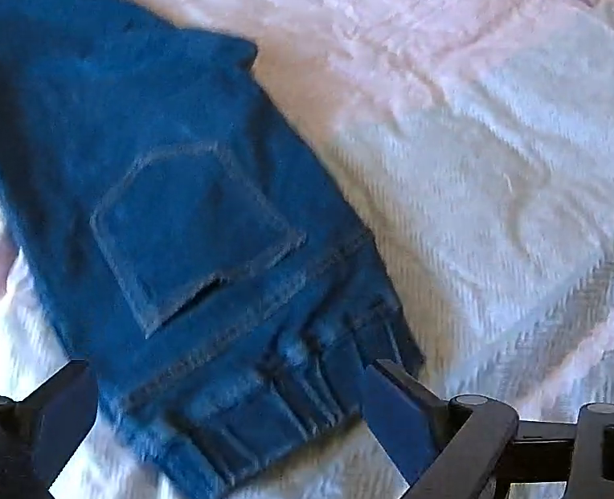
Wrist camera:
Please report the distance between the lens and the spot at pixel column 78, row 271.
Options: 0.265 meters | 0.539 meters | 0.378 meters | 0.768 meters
0.378 meters
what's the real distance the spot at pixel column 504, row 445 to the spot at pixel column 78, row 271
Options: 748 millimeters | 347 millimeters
347 millimeters
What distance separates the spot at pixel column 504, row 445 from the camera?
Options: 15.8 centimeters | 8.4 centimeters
8.4 centimeters
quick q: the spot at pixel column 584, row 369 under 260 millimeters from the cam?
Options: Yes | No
No
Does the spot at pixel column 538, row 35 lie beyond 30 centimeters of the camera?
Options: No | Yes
Yes
